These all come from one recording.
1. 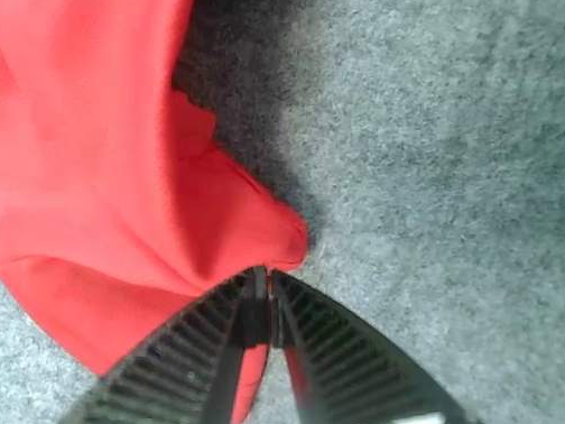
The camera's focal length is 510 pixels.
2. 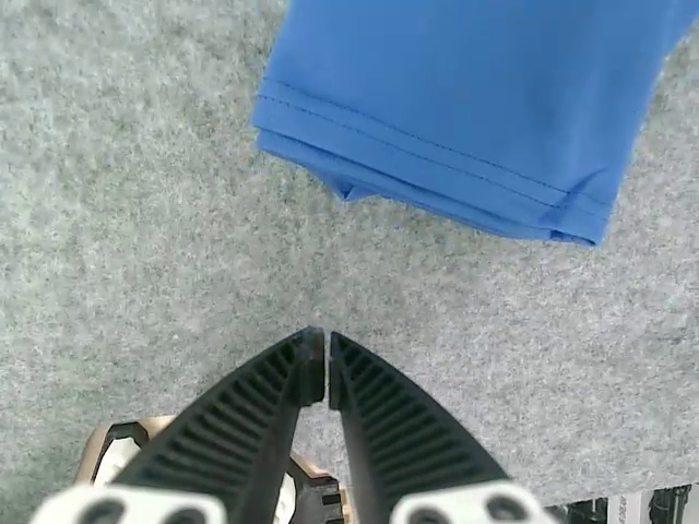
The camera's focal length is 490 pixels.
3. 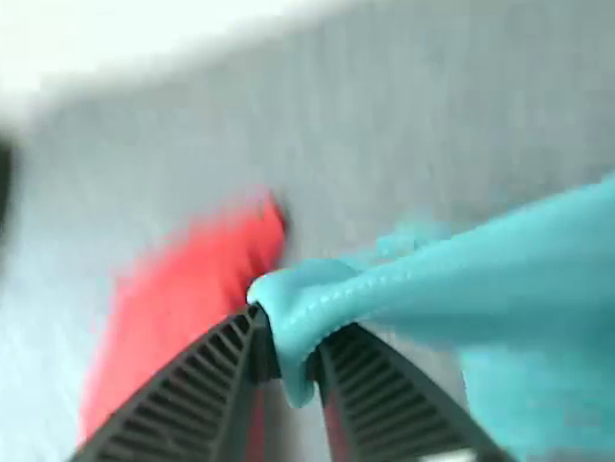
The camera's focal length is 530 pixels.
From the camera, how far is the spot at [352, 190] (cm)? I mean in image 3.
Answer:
40.7 cm
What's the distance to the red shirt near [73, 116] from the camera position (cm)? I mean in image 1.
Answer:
15.1 cm
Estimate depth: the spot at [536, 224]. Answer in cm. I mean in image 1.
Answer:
17.3 cm
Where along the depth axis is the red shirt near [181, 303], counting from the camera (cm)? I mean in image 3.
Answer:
38.1 cm
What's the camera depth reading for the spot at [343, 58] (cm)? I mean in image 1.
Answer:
17.9 cm
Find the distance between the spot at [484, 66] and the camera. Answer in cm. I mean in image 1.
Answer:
17.0 cm
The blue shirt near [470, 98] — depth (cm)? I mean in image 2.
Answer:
18.0 cm
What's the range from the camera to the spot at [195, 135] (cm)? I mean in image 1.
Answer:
16.8 cm
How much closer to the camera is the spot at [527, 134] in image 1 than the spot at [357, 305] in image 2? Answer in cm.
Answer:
7.6 cm
